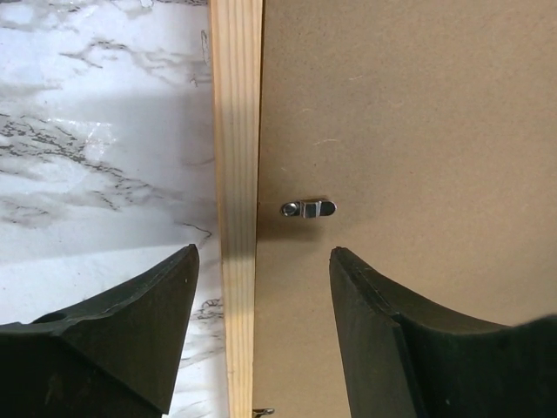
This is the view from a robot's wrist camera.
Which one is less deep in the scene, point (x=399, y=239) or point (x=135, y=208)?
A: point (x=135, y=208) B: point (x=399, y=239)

A

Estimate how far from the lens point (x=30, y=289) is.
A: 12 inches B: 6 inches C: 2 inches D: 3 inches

B

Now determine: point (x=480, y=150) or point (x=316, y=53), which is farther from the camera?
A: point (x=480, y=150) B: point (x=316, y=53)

A

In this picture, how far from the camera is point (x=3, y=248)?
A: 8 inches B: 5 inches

B

